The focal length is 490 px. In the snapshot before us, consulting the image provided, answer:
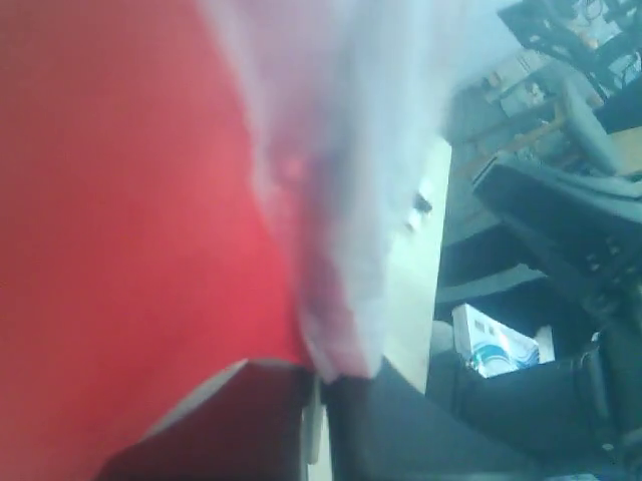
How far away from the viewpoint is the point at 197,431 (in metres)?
0.063

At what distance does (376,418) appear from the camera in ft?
0.218

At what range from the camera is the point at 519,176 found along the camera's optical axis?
0.227 meters

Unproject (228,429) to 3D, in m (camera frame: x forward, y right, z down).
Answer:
(0.063, -0.012, 0.027)

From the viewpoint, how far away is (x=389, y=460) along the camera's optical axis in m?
0.053

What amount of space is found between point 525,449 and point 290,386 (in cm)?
27.8

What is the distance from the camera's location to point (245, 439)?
2.38 inches

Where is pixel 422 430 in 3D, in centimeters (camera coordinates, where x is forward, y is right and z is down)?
(6.2, 1.3, 2.7)

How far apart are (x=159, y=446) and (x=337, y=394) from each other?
0.027 meters

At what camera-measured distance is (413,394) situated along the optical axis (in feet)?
0.245

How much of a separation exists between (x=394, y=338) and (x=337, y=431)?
304mm

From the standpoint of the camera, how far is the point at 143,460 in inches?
2.15

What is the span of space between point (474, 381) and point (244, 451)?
1.039 ft

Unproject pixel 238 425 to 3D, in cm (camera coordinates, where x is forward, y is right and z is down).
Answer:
(6.5, -1.1, 2.7)

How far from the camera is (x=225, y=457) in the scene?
0.180 ft

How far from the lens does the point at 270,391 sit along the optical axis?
7.5cm

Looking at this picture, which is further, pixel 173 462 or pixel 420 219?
pixel 420 219
